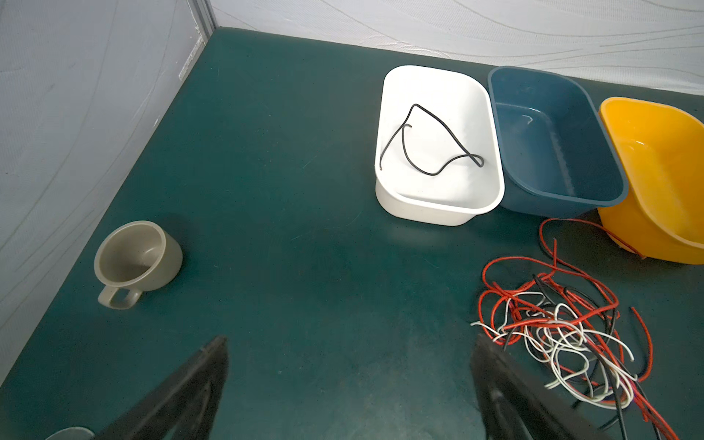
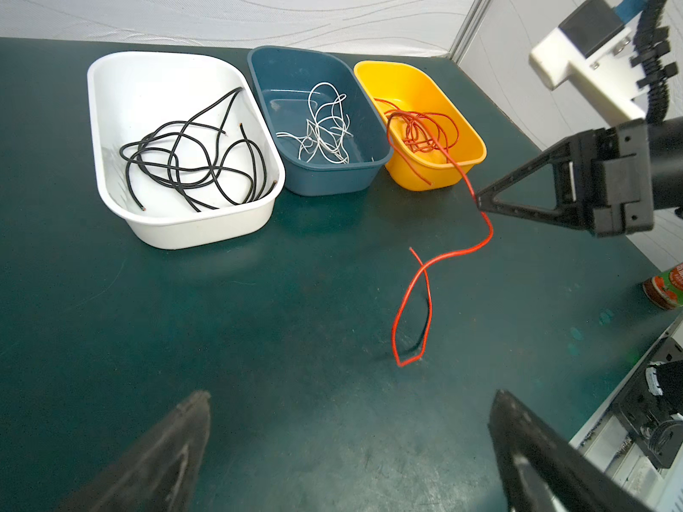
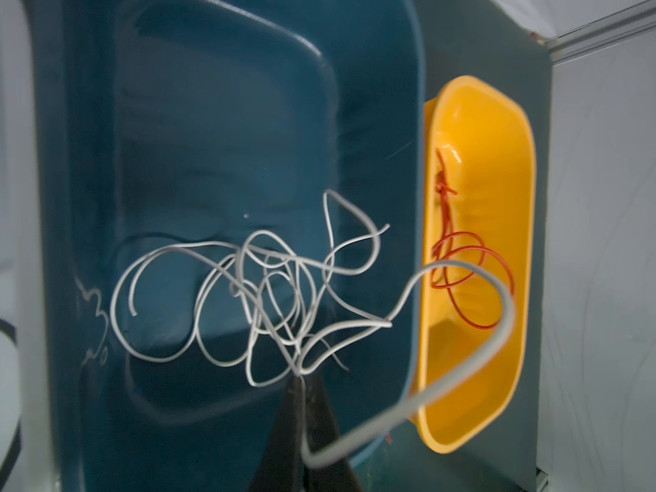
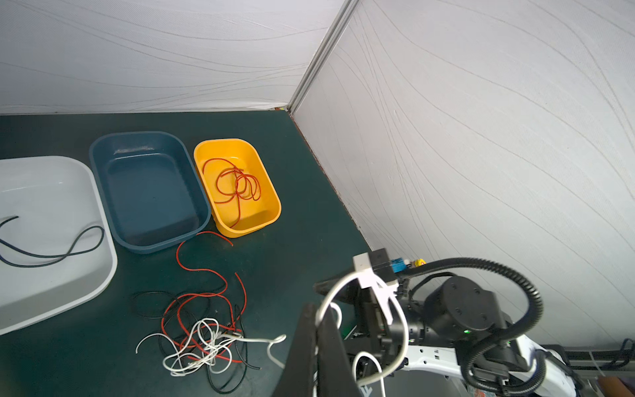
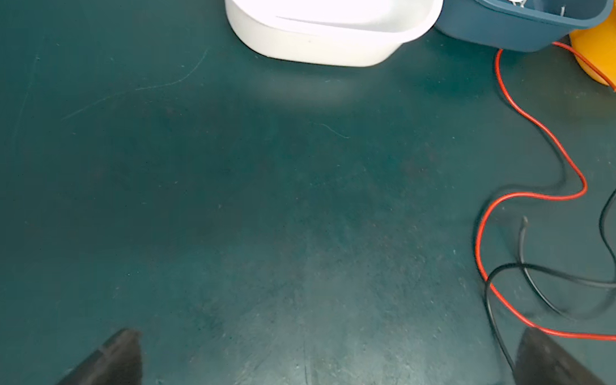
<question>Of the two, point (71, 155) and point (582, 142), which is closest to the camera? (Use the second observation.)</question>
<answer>point (582, 142)</answer>
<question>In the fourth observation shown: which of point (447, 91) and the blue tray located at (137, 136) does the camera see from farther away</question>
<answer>point (447, 91)</answer>
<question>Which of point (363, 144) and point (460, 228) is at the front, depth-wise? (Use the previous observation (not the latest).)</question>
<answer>point (460, 228)</answer>
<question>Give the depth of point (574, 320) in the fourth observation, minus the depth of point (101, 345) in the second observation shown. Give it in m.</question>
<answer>0.247</answer>
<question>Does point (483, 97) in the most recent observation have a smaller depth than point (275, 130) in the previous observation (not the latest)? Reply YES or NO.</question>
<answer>YES</answer>
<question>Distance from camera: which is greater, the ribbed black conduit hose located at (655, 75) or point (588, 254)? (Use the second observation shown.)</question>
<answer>point (588, 254)</answer>
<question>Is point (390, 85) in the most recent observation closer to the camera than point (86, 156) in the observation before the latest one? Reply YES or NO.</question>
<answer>YES</answer>
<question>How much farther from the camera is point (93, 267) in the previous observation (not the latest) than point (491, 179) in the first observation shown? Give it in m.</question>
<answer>0.065</answer>
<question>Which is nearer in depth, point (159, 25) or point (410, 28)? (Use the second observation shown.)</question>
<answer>point (159, 25)</answer>
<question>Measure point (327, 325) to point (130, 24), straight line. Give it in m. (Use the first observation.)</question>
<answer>0.499</answer>
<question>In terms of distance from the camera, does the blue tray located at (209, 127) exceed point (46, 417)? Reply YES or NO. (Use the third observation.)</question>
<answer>YES</answer>
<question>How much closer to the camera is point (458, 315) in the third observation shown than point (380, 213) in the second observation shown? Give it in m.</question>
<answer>0.094</answer>
